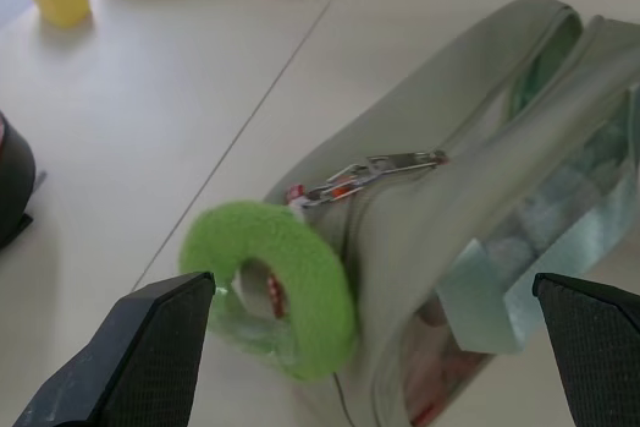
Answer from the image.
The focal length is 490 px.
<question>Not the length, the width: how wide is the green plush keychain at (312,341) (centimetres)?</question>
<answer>Around 6.9 cm across.</answer>
